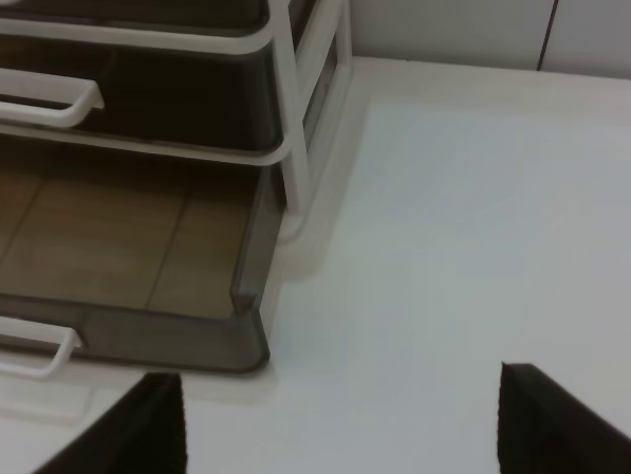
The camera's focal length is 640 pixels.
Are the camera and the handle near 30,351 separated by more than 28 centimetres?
yes
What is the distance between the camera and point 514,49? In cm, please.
57.6 centimetres
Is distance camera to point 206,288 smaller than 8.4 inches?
no
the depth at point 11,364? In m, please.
0.400 metres
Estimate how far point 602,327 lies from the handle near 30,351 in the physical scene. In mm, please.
388 millimetres
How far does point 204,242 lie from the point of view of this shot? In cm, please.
48.0 centimetres
